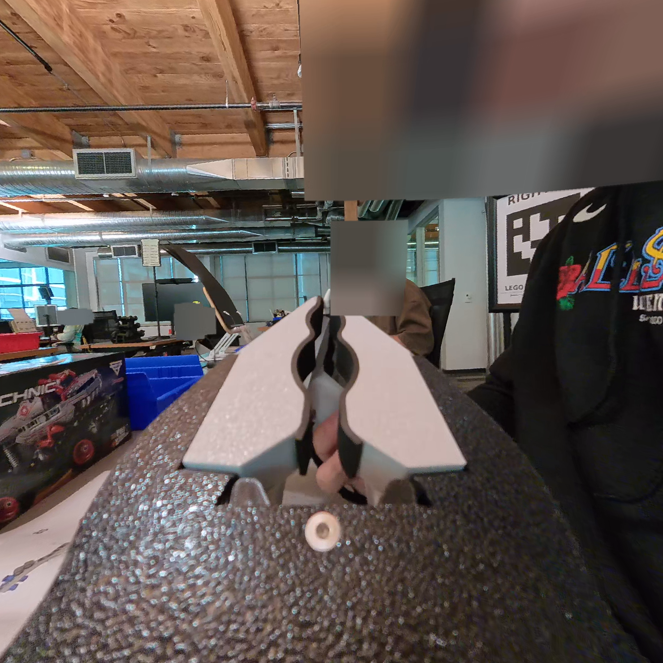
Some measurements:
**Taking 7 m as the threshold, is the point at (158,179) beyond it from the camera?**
No

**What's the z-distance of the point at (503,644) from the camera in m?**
Approximately 0.039 m

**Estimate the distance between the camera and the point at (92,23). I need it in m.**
Approximately 2.417 m

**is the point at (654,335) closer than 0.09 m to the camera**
No

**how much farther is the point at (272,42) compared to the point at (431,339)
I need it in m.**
Approximately 1.491 m

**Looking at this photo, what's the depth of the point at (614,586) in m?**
Approximately 0.180 m

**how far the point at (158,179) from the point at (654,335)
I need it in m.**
Approximately 4.385 m

